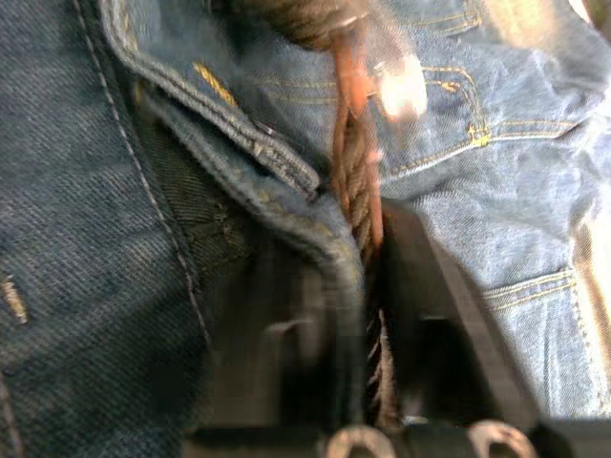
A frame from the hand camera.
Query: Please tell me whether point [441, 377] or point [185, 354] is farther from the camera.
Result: Point [185, 354].
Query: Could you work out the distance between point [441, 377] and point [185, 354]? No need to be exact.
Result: Approx. 5cm.
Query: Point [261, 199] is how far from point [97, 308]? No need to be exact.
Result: Approx. 4cm.
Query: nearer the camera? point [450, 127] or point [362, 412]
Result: Point [362, 412].
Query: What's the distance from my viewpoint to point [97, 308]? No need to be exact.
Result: Approx. 8cm.
